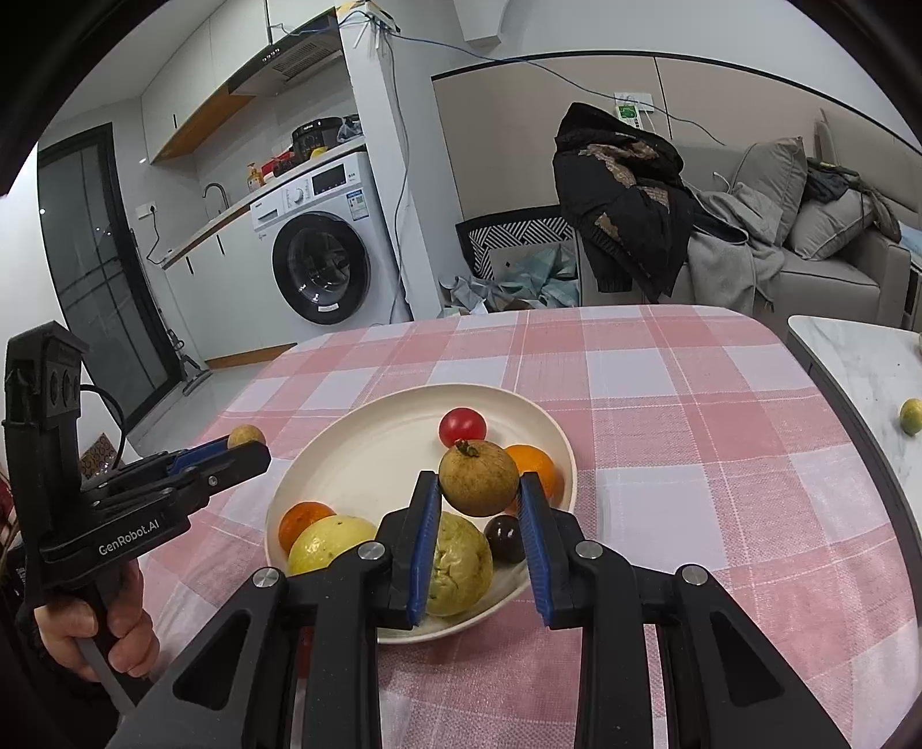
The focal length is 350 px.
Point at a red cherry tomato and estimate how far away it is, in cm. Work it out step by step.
Pixel: (462, 422)
Opposite edges: (438, 431), (484, 420)
Span in pixels = √((484 − 438)² + (431 − 420)²) = 47 px
Actual span ≈ 3.2 cm
Distance from the camera = focal length × actual span ÷ span in pixels = 350 × 3.2 ÷ 47 = 23.8 cm
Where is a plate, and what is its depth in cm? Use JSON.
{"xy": [363, 466], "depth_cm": 25.2}
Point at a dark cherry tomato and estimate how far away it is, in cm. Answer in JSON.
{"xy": [504, 537], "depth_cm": 15.9}
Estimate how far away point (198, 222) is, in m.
1.726
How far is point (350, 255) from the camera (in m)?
1.168
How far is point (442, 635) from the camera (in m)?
0.122
